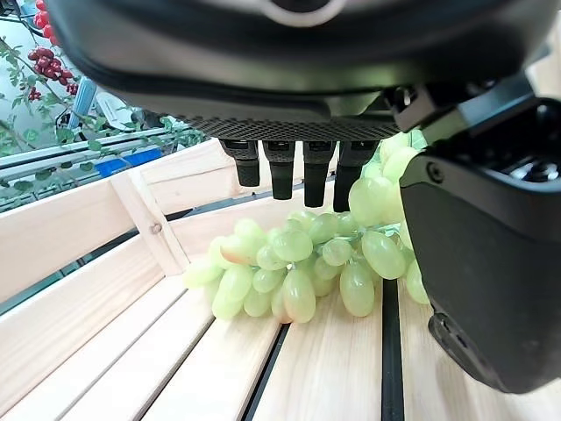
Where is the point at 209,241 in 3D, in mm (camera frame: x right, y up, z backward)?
(-109, -27, -340)

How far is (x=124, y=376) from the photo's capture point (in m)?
0.205

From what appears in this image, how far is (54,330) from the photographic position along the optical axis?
0.246 m

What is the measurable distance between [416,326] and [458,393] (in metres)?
0.038

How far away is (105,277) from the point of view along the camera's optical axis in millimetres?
296

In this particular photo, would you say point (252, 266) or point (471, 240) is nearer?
point (471, 240)

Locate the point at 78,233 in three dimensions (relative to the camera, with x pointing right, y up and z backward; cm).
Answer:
(-22.7, -1.4, -27.9)

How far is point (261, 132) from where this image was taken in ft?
0.271

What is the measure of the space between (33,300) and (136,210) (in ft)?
0.438

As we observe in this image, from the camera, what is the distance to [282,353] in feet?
0.591

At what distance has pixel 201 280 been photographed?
24.1 cm

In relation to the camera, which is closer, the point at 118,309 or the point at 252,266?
the point at 252,266

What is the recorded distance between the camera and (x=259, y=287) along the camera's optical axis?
20.6 centimetres

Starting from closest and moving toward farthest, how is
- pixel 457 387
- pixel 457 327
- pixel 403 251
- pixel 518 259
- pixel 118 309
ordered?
1. pixel 518 259
2. pixel 457 327
3. pixel 457 387
4. pixel 403 251
5. pixel 118 309

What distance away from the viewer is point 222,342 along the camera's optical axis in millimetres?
206

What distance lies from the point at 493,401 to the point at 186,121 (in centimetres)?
16.6

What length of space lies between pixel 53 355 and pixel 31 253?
95 mm

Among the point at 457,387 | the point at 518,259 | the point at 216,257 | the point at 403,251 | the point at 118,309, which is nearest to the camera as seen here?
the point at 518,259

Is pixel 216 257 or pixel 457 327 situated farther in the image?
pixel 216 257

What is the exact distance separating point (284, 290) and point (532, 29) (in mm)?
174

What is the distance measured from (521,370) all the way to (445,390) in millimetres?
72

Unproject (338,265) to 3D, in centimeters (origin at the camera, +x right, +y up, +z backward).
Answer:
(3.0, -3.1, -18.4)

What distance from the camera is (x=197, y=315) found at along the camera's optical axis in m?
0.253
